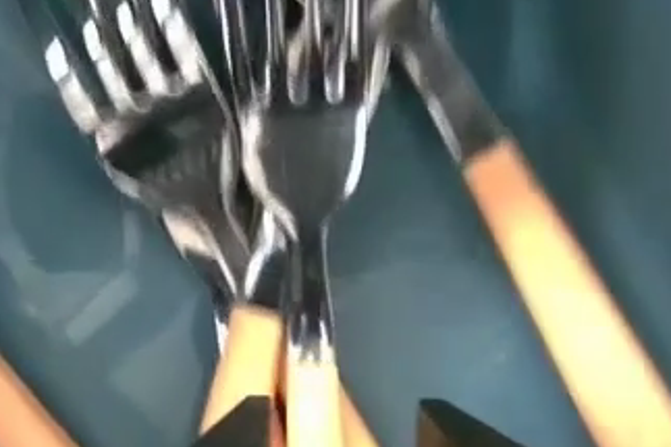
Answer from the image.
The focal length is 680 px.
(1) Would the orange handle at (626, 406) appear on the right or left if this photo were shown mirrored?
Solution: left
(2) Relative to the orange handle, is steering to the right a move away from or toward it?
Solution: toward
